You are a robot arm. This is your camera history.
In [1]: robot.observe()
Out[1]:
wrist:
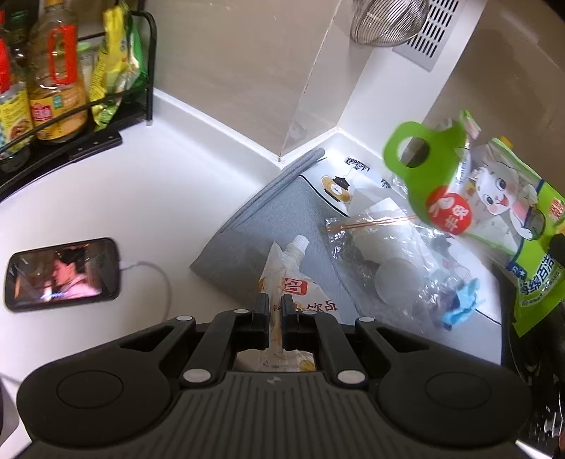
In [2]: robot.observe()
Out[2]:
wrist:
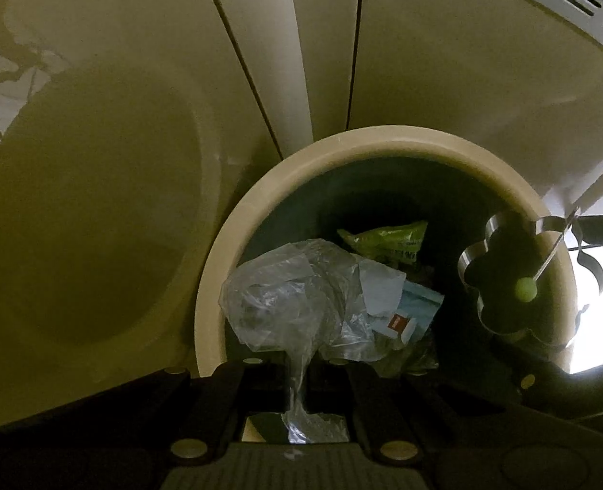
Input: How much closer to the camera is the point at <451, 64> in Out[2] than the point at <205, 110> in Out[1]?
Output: 6.6 in.
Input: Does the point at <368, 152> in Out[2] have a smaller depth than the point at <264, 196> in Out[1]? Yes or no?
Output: Yes.
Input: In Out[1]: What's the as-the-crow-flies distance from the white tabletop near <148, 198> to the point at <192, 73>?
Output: 8.4 in.
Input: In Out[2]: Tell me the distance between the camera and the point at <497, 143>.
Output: 10.8 in.
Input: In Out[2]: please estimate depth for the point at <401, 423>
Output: 2.7 in.
